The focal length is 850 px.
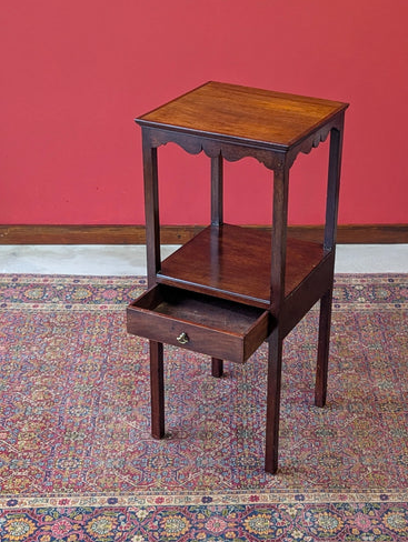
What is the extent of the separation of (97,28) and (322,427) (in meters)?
1.72

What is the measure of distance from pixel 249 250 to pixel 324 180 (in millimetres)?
1180

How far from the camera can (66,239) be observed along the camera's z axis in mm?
3540

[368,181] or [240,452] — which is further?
[368,181]

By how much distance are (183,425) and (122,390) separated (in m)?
0.26

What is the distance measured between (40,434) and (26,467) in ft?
0.45

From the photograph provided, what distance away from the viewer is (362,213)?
3502 millimetres

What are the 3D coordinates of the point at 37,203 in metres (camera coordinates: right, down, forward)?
(-0.68, -0.28, 3.49)

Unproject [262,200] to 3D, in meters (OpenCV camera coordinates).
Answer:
(0.24, -0.29, 3.46)

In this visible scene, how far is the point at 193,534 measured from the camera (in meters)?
2.10

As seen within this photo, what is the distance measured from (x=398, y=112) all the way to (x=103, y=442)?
5.81 ft

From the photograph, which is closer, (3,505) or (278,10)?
(3,505)

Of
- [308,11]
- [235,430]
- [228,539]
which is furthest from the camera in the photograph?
[308,11]

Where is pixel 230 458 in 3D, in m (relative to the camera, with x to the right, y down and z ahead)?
(0.07, 0.51, 2.35)

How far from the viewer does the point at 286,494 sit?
7.27 feet

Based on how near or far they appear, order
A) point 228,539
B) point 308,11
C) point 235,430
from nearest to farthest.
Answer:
1. point 228,539
2. point 235,430
3. point 308,11

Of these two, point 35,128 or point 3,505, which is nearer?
point 3,505

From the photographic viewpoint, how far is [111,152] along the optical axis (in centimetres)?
339

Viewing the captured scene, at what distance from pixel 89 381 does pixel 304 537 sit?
0.90 metres

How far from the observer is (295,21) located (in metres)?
3.17

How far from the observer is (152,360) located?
231 cm

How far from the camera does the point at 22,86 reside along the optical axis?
10.8ft

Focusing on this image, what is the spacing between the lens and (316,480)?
2.26m
